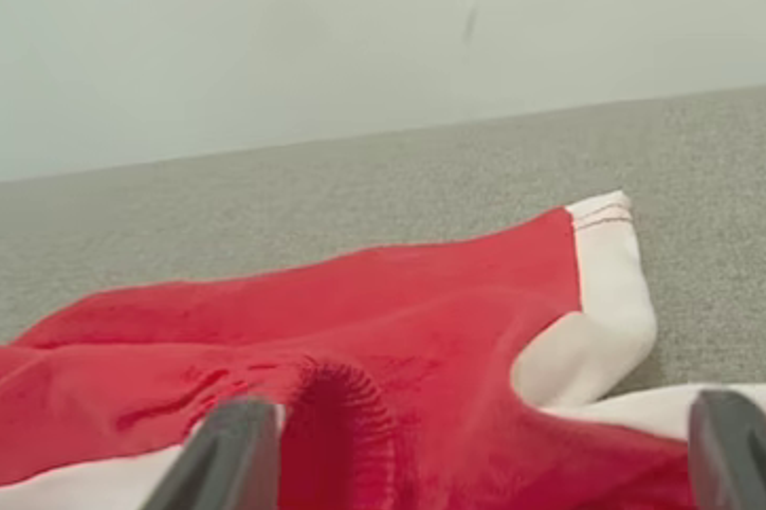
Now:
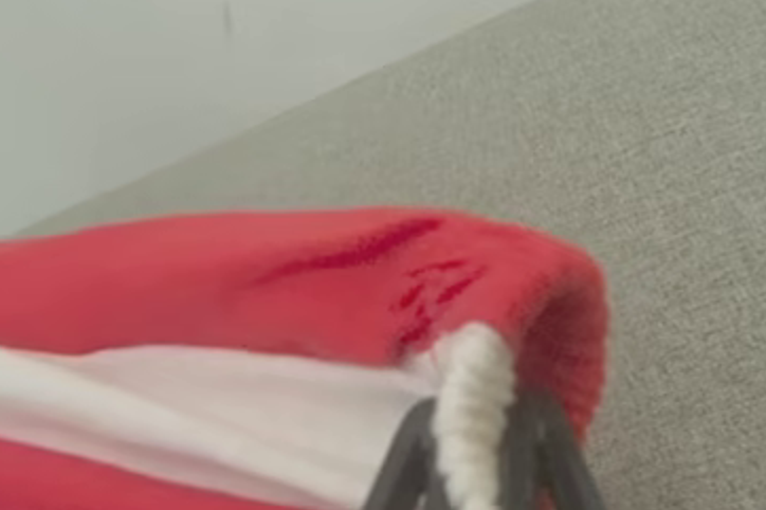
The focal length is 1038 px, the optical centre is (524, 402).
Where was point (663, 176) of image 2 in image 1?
out of view
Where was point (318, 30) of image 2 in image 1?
[549, 53]
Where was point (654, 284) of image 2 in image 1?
out of view
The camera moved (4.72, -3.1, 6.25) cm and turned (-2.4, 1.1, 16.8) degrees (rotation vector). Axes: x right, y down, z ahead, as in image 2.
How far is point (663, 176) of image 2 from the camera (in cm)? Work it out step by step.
In image 1: out of view, so can't triangulate
Depth ≈ 22.6 cm
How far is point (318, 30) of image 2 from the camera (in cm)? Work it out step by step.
In image 1: (549, 53)
Lens distortion: small
Corrected for the turn = (549, 53) rotated by (2.4, -1.1, -16.8) degrees = (420, 15)
Parallax in x = 420 − 318 = 102 px
Pixels from centre = 420 − 524 = -104 px
Depth = (focal length × move right − pixels from centre × move ahead) / parallax = (1038 × 4.72 − (-104) × 6.25) / 102 = (4899.36 − (-650)) / 102 = 5549.36 / 102 = 54.4 cm
